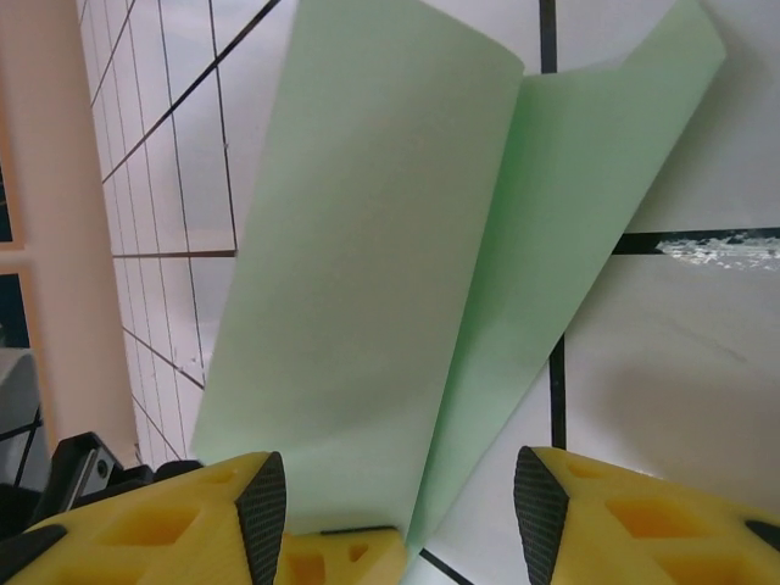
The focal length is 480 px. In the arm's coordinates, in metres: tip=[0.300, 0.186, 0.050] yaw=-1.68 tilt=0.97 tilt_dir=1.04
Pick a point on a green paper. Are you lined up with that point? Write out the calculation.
Green paper: at (594, 134)
Spot straight below the gripper: (530, 425)
Offset right in the picture: about 0.016 m
Offset up in the picture: about 0.064 m
Picture right, in the arm's axes = (cos(yaw), sin(yaw)) = (cos(-1.68), sin(-1.68)) = (-0.109, -0.994)
Picture up, in the arm's axes = (-sin(yaw), cos(yaw)) = (0.994, -0.109)
Move = offset right * picture right + offset up * picture up = 0.016 * (-0.109, -0.994) + 0.064 * (0.994, -0.109) = (0.062, -0.023) m
New position = tip + move = (0.300, 0.186) + (0.062, -0.023) = (0.362, 0.163) m
Distance to move = sqrt(0.062^2 + (-0.023)^2) = 0.066 m
Lined up (within 0.02 m)? 0.066 >= 0.02, so no
